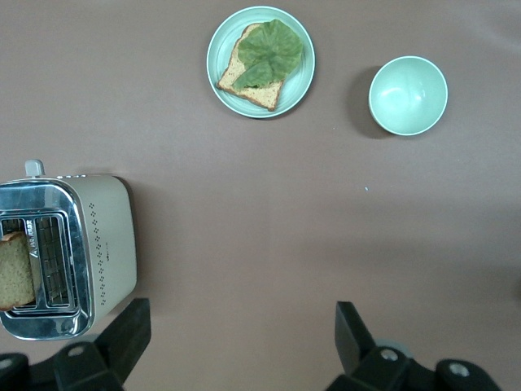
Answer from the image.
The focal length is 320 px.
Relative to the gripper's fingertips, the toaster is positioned 27.0 centimeters left, 0.8 centimeters up and 30.3 centimeters forward.
